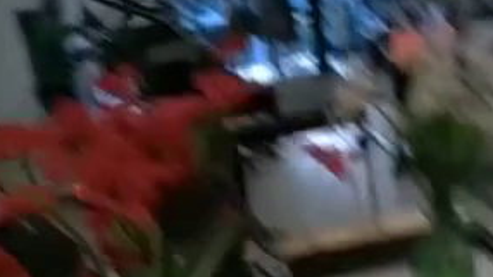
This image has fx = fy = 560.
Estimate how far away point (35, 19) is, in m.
5.19
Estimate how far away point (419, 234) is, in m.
0.85
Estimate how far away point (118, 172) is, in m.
0.28
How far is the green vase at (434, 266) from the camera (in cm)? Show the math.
Physical size ≈ 6.9 cm
Edge pixels: (412, 266), (474, 266)
Size in pixels = 474 - 412 = 62 px
Distance from the camera = focal length × physical size / size in pixels = 560 × 6.9 / 62 = 62.3 cm
